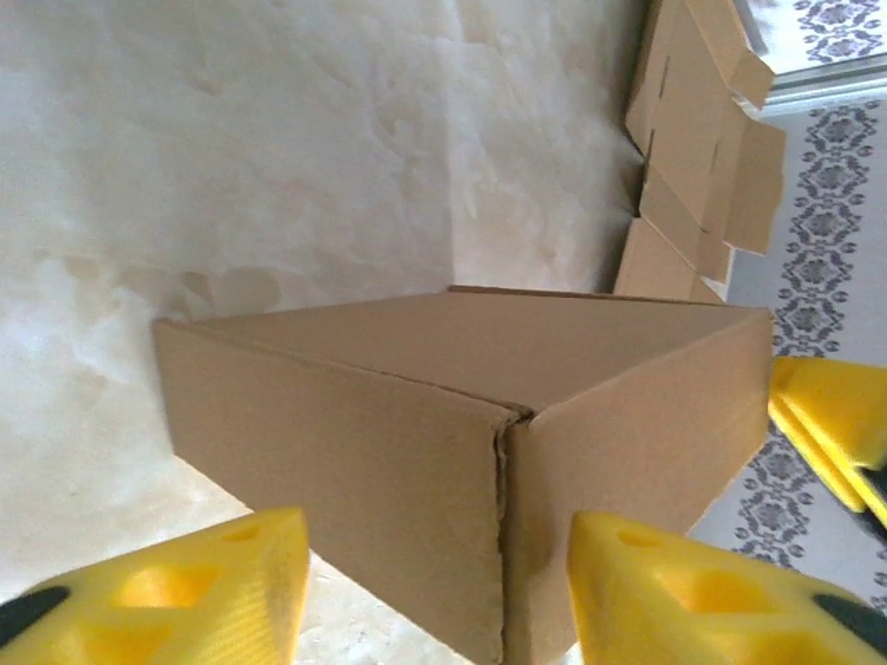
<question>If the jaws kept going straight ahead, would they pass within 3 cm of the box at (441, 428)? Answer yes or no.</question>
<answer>yes</answer>
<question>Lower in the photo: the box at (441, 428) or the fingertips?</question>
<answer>the fingertips</answer>
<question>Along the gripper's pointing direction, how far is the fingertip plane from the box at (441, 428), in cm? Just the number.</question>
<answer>0.9</answer>
